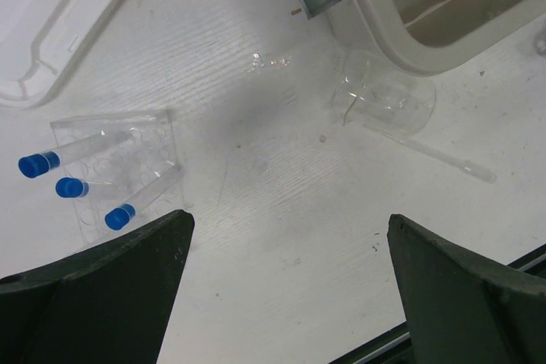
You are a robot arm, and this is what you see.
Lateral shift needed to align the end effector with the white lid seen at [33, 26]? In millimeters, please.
left: 194

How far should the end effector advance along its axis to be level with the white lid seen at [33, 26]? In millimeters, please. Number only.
161

